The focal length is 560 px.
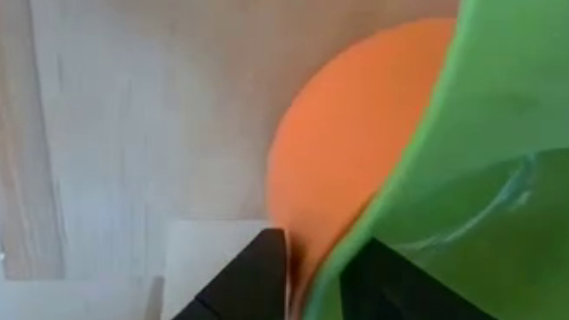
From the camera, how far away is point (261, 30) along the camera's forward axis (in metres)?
0.127

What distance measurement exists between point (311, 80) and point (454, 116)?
2.12 inches

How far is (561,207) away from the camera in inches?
4.86

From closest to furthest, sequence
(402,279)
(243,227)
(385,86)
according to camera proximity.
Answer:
(402,279) < (385,86) < (243,227)

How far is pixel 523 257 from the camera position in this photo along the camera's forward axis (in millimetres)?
127

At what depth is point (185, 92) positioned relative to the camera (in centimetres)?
13.2

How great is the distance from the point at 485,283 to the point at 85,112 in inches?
3.92

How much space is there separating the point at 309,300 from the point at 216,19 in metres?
0.065

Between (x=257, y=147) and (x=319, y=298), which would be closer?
(x=319, y=298)

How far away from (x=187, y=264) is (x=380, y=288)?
96 mm

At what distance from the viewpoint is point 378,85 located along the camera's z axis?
118 mm

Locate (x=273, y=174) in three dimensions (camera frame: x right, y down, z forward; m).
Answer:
(-0.003, 0.004, 0.140)

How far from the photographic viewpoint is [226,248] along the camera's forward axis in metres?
0.165

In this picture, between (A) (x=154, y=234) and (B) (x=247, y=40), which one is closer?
(B) (x=247, y=40)

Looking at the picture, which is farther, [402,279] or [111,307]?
[111,307]

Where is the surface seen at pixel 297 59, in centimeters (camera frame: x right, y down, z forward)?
(0.3, -2.4, 13.4)

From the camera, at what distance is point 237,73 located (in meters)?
0.132

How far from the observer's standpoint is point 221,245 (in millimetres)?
164

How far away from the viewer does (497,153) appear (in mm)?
94

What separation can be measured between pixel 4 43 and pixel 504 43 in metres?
0.099

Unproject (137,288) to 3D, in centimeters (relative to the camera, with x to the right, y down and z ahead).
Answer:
(-4.5, 3.9, 16.7)

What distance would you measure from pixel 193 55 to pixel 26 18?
1.42 inches

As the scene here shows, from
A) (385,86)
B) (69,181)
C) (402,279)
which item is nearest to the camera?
(402,279)
